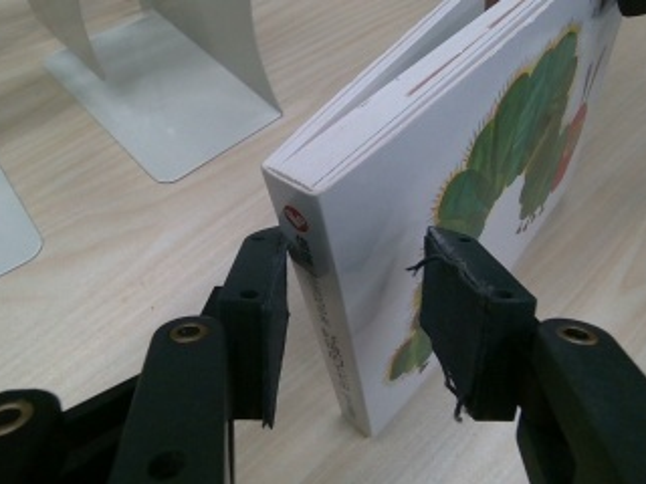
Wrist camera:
1. What is the distance between the grey metal expanding book rack @ [166, 91] and the spot at [449, 99], measured point to point?
8.9 inches
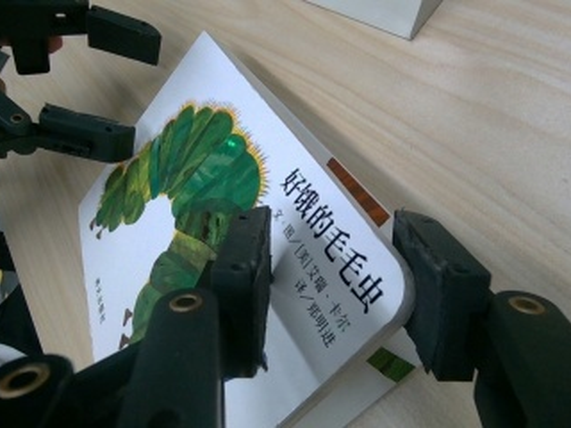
2. What is the distance between the book @ [188, 222] and the spot at [402, 54], measured point to point?
4.8 inches
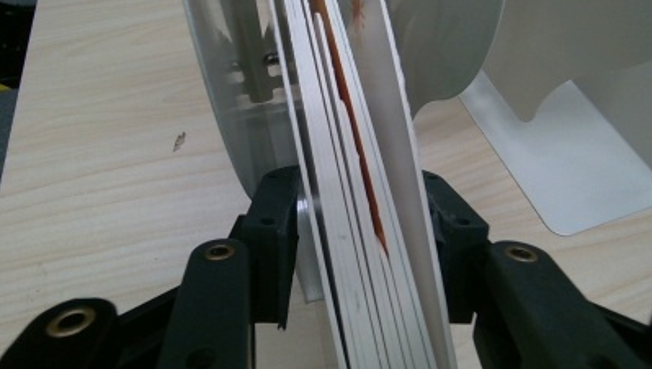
3. What is the distance between the spot at [59, 113] and the spot at [603, 164], measured point to point?
14.4 inches
